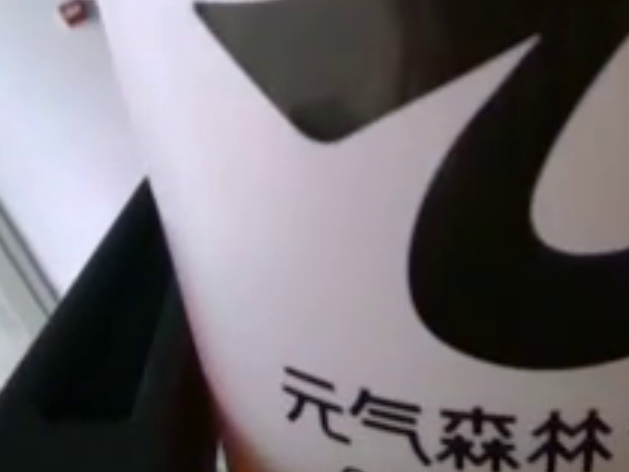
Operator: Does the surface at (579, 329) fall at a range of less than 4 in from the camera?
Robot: yes
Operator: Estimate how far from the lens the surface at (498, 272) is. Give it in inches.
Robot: approximately 2.5 in
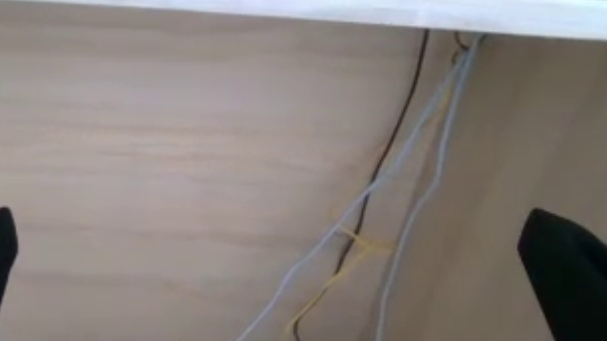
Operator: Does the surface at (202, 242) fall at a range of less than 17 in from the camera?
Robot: no
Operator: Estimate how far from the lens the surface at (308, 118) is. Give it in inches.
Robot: approximately 37.1 in
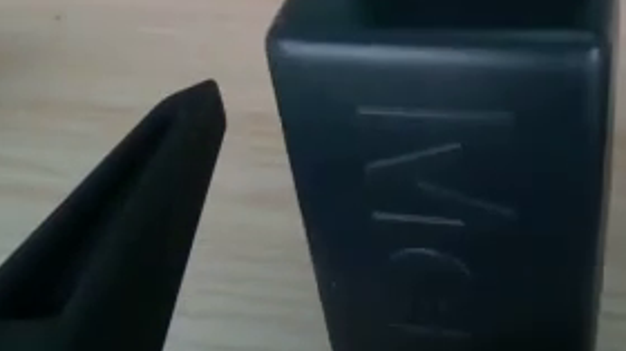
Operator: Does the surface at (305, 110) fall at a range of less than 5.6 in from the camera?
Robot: yes
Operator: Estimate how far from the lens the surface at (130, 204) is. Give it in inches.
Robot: approximately 3.8 in
